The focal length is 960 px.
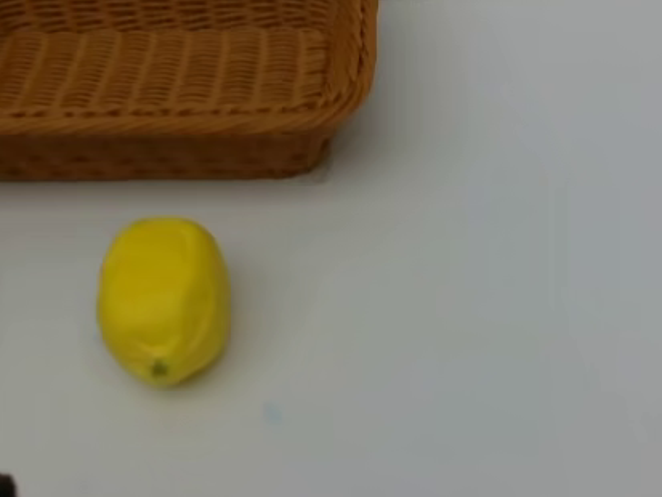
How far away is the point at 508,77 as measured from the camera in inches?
22.95

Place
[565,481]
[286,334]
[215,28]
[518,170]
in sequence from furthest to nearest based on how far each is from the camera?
[215,28]
[518,170]
[286,334]
[565,481]

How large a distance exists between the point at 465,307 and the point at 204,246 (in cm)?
13.0

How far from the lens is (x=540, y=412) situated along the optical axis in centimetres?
42.7

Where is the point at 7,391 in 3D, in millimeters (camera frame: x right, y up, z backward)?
(-152, -68, -455)

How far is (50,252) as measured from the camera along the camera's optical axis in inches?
20.22

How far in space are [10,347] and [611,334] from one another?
11.36 inches

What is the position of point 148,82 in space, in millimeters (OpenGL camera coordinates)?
(-115, 104, -609)

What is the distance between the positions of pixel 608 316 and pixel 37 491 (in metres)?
0.272

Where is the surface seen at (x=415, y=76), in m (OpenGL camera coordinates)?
(0.052, 0.105, -0.591)

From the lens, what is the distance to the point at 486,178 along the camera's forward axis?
52.7 cm

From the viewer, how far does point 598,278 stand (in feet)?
1.562

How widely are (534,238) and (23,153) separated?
0.273 m

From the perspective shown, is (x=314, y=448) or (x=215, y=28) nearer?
(x=314, y=448)

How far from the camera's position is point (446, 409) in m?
0.432

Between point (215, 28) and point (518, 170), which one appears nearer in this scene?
point (518, 170)

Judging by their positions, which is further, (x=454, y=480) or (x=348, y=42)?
(x=348, y=42)

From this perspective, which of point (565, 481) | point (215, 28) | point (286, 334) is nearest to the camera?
point (565, 481)

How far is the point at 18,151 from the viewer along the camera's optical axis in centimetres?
51.7

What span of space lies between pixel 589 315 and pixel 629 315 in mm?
18

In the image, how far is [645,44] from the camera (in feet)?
1.952

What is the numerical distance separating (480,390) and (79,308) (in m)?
0.203

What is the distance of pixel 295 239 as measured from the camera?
50.7 cm
